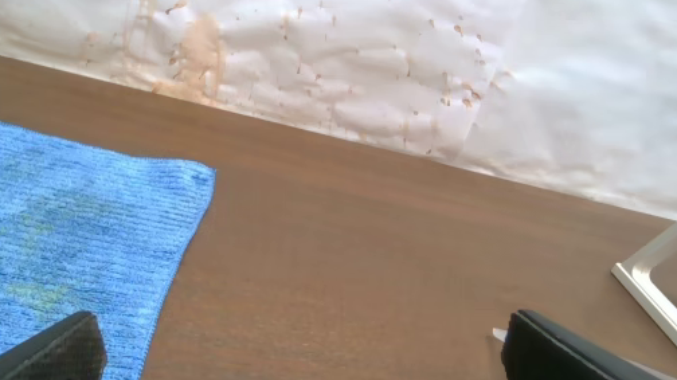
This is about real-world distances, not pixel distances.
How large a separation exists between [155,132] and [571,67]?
1.819ft

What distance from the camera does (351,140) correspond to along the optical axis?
25.34 inches

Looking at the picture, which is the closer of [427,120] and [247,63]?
[247,63]

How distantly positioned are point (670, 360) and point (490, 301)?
0.553 feet

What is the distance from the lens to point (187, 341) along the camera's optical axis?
281 mm

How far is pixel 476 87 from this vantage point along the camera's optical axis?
2.036ft

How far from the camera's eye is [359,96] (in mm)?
615

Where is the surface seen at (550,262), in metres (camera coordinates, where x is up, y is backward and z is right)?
(-0.081, -0.515, 0.235)

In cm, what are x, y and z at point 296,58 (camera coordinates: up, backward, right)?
(17.9, -58.4, -5.8)

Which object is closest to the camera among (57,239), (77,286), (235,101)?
(77,286)

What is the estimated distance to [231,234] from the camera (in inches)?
15.17

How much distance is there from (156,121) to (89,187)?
16.7 cm

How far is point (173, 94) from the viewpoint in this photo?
595mm

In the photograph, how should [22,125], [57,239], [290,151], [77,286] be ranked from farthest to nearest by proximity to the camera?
[290,151], [22,125], [57,239], [77,286]

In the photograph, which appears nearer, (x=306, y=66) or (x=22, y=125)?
(x=22, y=125)

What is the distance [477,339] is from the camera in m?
0.374

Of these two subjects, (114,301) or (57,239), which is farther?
(57,239)

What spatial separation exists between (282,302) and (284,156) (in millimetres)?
242

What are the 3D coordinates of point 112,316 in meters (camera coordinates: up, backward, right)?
(-0.083, -0.274, -0.149)

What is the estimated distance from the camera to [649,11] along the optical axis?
59.5 cm

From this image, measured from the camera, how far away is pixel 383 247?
0.440m

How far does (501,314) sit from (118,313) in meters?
0.321

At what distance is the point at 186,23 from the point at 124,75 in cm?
11.8
